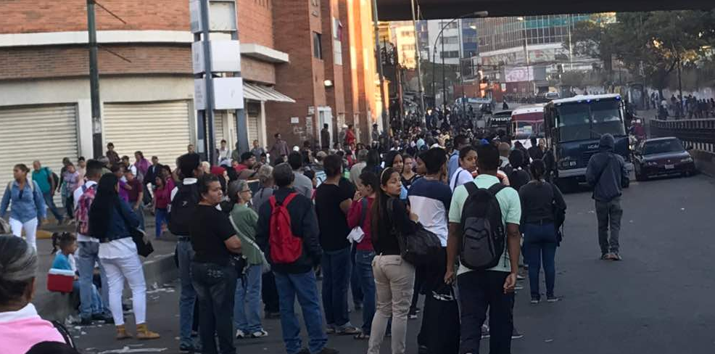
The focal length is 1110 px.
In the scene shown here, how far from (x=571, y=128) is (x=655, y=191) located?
14.6 feet

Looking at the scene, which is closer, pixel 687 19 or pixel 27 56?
pixel 27 56

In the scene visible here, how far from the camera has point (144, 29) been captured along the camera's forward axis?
31562 mm

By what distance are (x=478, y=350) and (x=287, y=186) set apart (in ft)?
9.21

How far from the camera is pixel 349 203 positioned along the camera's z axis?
11.4 metres

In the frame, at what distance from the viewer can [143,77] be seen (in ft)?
106

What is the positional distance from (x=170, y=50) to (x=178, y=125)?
2.36 m

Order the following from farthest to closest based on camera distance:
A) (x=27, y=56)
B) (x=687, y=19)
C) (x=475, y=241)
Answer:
(x=687, y=19)
(x=27, y=56)
(x=475, y=241)

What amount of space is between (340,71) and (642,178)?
1905 centimetres

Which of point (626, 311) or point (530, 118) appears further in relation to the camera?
point (530, 118)

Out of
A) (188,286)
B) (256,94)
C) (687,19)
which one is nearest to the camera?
(188,286)

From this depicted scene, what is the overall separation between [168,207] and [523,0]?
35.8 metres

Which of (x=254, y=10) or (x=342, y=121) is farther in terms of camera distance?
(x=342, y=121)

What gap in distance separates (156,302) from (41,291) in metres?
1.57

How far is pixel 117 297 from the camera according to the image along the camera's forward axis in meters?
11.7

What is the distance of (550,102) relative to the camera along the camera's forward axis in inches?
1414

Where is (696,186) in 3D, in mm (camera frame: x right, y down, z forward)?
(9446, 273, 30984)

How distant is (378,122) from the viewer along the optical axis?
71438mm

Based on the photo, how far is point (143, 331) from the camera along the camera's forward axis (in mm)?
11852

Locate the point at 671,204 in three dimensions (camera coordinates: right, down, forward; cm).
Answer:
(735, 64, 2600)

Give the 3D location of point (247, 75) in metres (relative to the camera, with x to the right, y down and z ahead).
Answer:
(-3.73, -3.46, 37.78)

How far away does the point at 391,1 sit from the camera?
5781 cm

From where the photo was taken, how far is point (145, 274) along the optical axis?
16703mm
